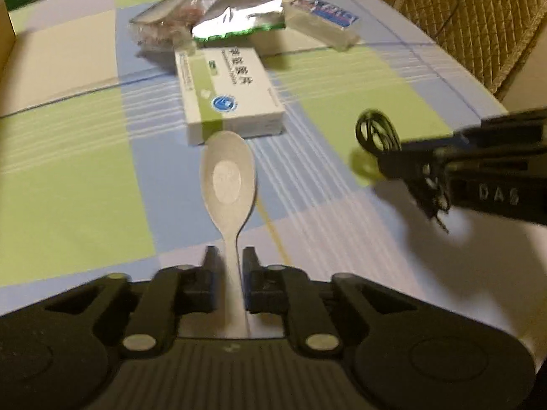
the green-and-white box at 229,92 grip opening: 0.067 meters
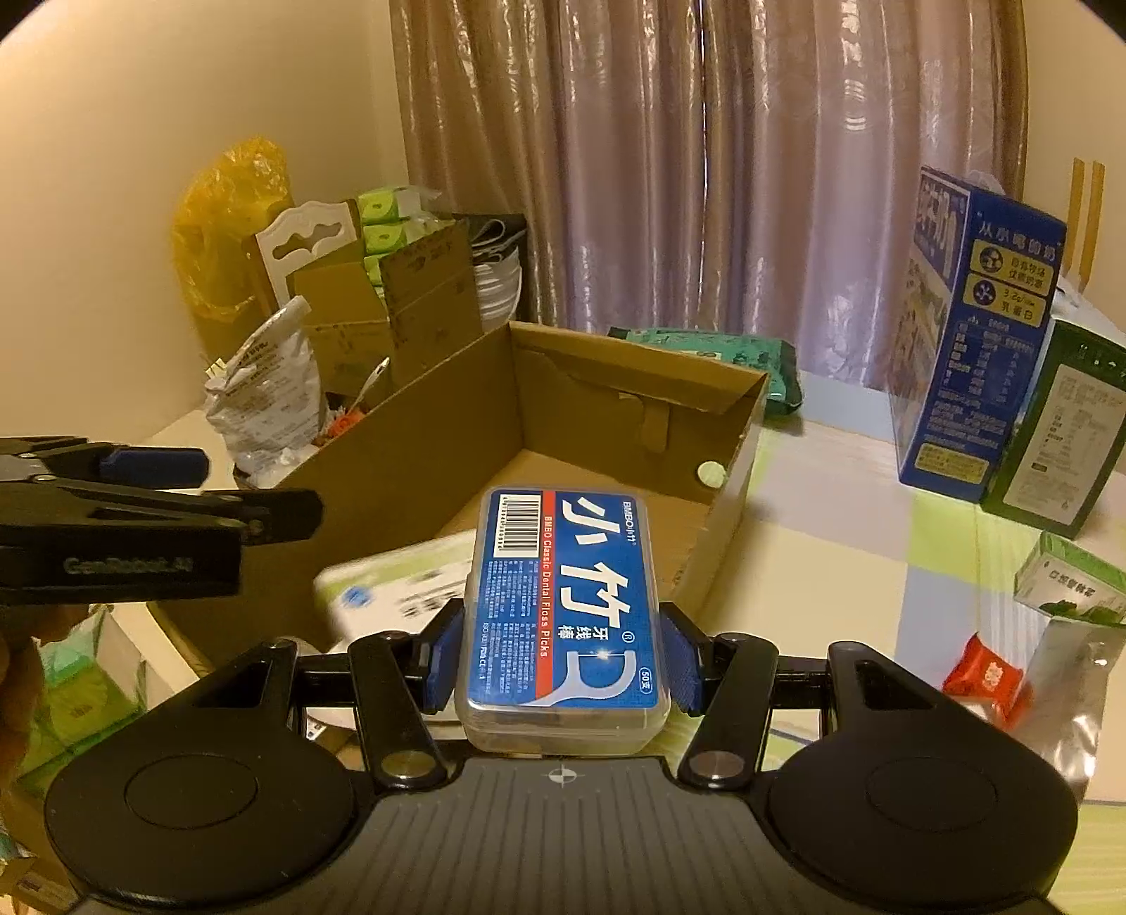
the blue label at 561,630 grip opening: 0.042 meters
